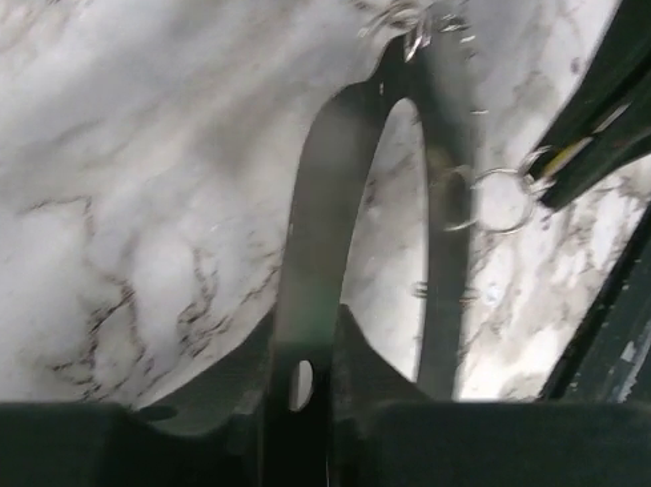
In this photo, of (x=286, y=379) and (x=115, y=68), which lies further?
(x=115, y=68)

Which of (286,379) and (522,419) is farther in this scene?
(286,379)

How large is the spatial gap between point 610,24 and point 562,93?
0.147 meters

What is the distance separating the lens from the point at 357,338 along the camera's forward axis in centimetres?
11.1

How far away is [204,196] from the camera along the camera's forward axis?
0.546ft

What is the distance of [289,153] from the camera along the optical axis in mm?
184

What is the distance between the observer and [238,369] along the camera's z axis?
0.307 feet

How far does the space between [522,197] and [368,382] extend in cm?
21.9

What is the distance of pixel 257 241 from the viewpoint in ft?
0.590

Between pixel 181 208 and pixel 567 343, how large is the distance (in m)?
0.269

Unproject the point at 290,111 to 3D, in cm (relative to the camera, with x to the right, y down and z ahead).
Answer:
(-1.2, -4.6, 18.2)

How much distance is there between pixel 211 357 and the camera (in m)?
0.174

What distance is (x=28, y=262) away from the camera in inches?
5.44

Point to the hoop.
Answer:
(505, 201)

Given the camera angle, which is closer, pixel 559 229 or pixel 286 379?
pixel 286 379

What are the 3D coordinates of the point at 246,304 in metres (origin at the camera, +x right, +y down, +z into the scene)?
(-0.027, 0.021, 0.180)

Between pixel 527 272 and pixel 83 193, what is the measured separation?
0.758ft

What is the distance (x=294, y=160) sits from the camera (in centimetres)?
18.5
